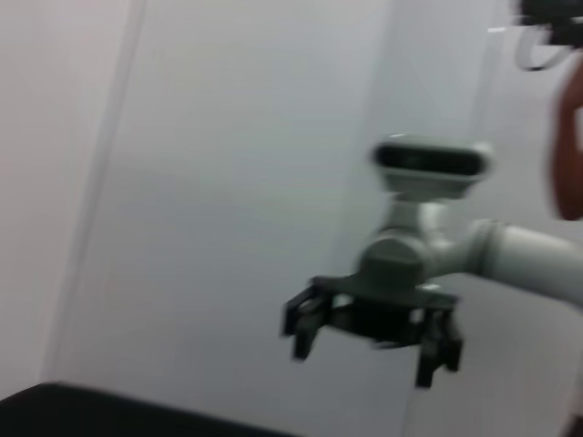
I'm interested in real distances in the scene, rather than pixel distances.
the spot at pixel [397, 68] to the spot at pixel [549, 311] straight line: 0.432m.
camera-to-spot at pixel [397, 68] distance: 0.857m.
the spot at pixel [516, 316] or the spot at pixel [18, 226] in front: The spot at pixel [18, 226].
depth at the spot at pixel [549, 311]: 0.836m.
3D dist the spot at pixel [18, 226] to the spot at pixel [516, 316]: 0.712m.
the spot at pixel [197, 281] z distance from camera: 0.845m.
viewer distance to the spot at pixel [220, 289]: 0.847m.
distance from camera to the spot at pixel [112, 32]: 0.823m.
